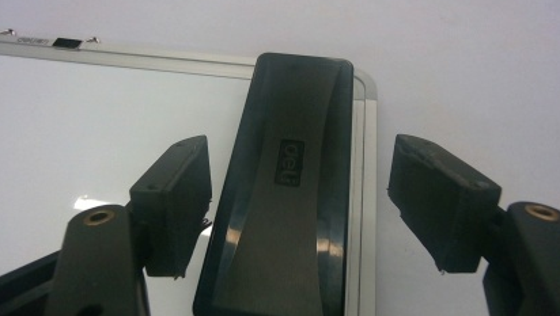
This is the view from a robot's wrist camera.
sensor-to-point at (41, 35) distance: 22 cm
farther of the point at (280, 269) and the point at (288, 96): the point at (288, 96)
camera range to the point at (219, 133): 17 cm
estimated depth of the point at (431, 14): 23 cm
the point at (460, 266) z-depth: 7 cm
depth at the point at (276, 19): 23 cm
